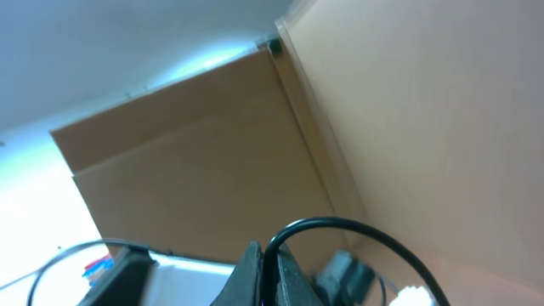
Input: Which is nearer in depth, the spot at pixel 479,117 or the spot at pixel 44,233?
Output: spot at pixel 479,117
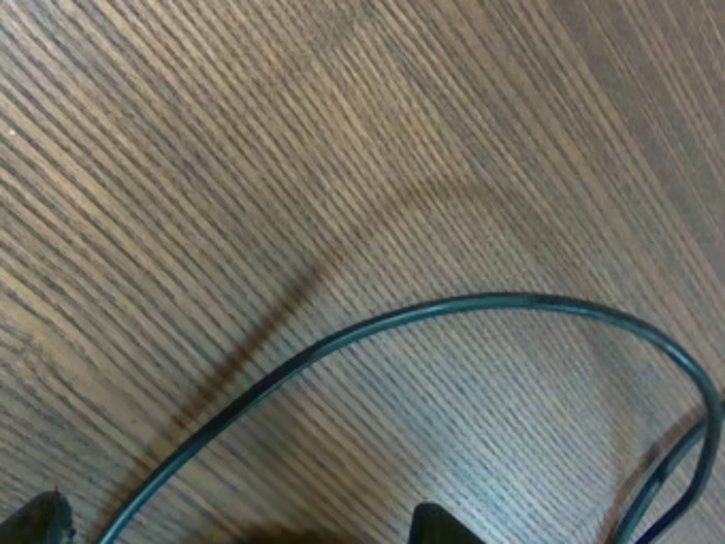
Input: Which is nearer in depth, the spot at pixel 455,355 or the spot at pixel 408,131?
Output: spot at pixel 408,131
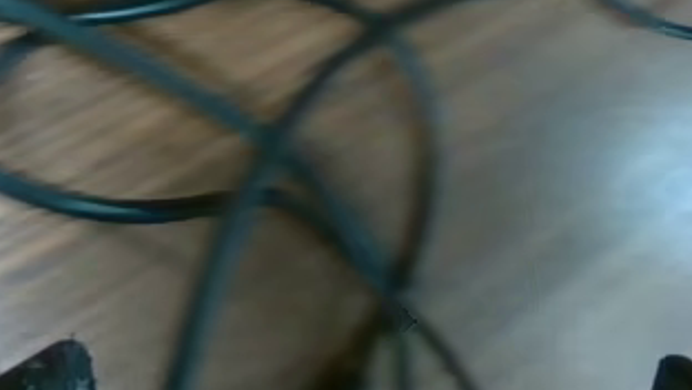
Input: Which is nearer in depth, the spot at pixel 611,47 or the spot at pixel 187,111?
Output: spot at pixel 187,111
